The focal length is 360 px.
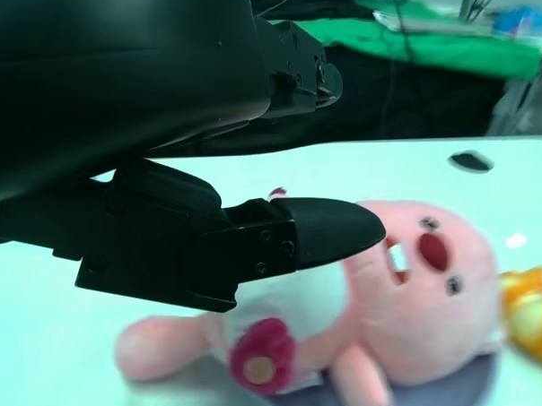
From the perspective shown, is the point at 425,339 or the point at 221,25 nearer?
the point at 221,25

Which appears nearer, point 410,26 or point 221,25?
point 221,25

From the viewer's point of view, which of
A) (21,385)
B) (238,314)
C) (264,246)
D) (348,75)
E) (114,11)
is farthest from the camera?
(348,75)

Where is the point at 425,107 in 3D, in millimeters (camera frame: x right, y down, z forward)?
(372, -231, 846)

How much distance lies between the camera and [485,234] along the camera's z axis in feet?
1.29

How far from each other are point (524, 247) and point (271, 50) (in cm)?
39.0

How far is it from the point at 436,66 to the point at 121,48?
878 millimetres

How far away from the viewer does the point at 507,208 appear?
0.44 m

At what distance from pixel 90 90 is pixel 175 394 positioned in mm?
231

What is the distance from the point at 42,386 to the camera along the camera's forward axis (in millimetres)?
238

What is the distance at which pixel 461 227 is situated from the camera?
0.21 meters

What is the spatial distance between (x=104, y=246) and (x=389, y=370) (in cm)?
18.4

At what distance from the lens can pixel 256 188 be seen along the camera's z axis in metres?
0.45

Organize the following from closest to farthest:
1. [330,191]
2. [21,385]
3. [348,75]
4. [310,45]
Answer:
[310,45] → [21,385] → [330,191] → [348,75]

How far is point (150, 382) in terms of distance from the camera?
9.55 inches

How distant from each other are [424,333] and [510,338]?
5.67 inches

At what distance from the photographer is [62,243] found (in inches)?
3.07

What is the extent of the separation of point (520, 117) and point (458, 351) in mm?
928

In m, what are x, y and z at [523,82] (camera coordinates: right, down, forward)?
(0.604, -0.288, 0.834)

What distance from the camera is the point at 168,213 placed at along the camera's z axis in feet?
0.29

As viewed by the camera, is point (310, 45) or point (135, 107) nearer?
point (135, 107)

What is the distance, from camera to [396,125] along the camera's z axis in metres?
0.86

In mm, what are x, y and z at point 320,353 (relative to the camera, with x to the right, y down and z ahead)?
(28, 83, 195)
